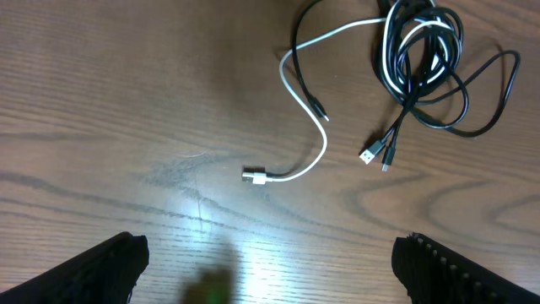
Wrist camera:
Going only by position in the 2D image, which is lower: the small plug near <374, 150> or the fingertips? the fingertips
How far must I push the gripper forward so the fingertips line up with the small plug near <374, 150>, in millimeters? around 210 mm
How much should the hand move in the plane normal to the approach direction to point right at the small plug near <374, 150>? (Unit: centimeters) 11.6 cm to the right, 6.3 cm down
